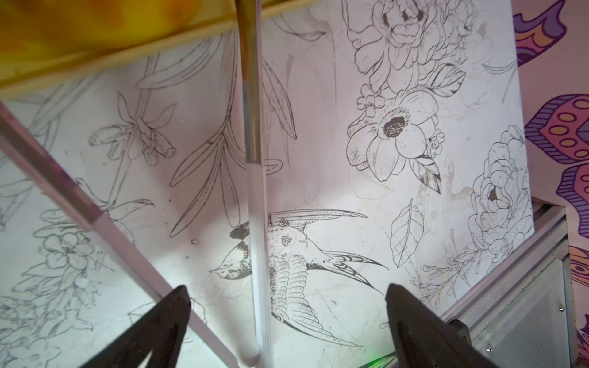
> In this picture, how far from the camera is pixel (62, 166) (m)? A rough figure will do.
0.11 m
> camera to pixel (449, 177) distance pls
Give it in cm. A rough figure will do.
20 cm
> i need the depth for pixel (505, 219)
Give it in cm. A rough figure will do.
24 cm
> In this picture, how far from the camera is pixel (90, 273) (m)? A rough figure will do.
0.12 m
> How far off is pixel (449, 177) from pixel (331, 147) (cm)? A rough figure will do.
13 cm
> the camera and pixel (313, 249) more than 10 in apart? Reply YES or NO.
NO
